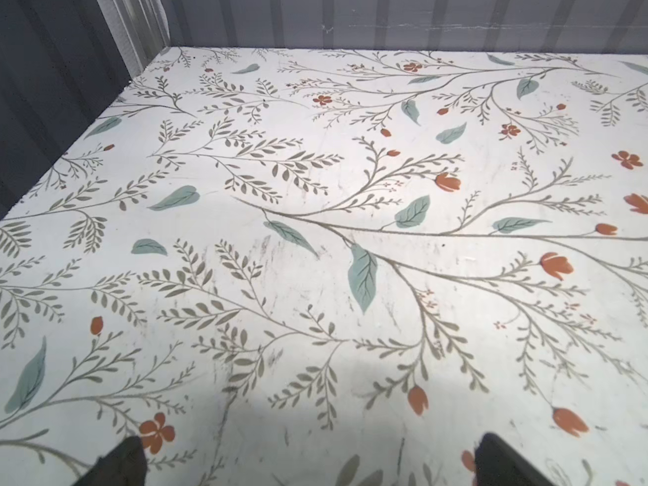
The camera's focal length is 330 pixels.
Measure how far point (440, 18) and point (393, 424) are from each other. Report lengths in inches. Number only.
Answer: 14.6
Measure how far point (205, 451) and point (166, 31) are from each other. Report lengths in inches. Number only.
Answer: 17.2
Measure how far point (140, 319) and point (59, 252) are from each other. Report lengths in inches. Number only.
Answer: 3.0
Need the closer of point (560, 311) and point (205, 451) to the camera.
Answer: point (205, 451)
